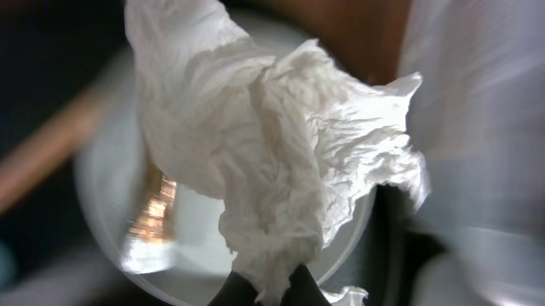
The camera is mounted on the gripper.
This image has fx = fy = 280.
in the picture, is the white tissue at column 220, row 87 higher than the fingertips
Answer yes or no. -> yes
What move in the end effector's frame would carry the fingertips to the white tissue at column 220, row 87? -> left: 24 mm; up: 44 mm; forward: 61 mm
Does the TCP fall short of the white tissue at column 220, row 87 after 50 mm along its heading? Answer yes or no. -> yes
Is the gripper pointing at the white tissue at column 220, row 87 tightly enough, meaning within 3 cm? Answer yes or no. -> no
